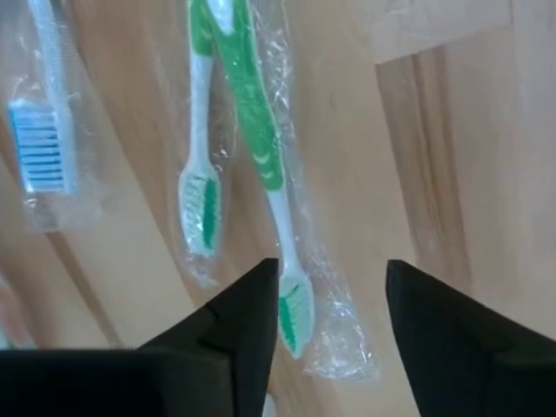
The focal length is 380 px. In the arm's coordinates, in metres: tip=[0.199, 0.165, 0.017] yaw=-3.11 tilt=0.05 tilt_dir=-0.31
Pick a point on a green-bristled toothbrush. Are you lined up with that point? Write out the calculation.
Green-bristled toothbrush: pixel (221, 28)
Spot straight below the gripper: (329, 231)
Gap right in the picture ≈ -0.033 m
Gap up in the picture ≈ 0.066 m
Picture right, in the arm's axes = (cos(yaw), sin(yaw)) = (cos(-3.11), sin(-3.11)) = (-1.000, -0.032)
Picture up, in the arm's axes = (-sin(yaw), cos(yaw)) = (0.032, -1.000)
Move = gap right × picture right + gap up × picture up = -0.033 × (-1.000, -0.032) + 0.066 × (0.032, -1.000) = (0.035, -0.065) m
Goal = tip + move = (0.199, 0.165) + (0.035, -0.065) = (0.234, 0.100) m
Length of the move = √(0.035² + (-0.065)²) = 0.074 m
Lined up (within 0.02 m)? 0.074 ≥ 0.02, so no
